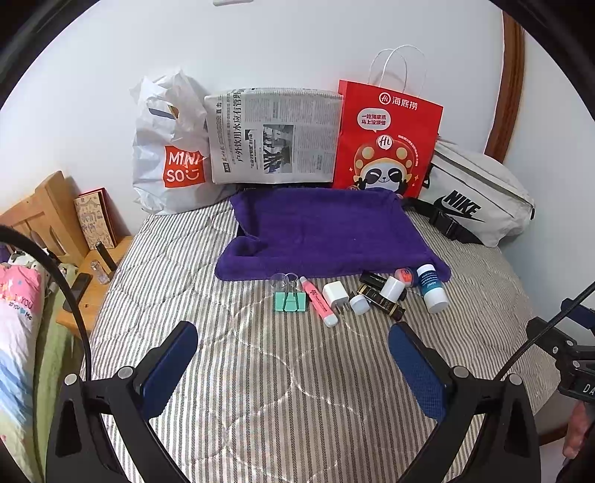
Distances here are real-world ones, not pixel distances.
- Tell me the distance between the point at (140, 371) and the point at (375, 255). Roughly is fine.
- about 33 cm
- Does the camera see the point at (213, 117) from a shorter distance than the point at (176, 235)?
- yes
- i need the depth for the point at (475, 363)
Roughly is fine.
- about 23 cm
